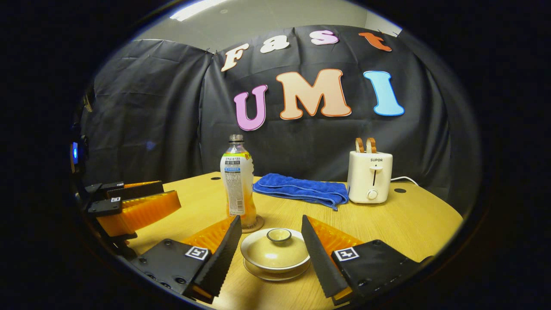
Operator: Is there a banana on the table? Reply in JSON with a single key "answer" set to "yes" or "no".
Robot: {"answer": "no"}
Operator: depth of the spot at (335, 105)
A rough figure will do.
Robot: around 635 mm
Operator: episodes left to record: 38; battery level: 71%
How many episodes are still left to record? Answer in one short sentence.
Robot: There are 38 episodes left to record.
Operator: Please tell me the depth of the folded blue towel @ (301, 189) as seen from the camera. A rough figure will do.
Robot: around 445 mm
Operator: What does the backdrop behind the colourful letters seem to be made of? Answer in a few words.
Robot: Black fabric
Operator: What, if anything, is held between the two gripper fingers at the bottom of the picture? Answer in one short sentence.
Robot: The gripper doesn't appear to be holding anything, though a lidded bowl sits between its open fingers.
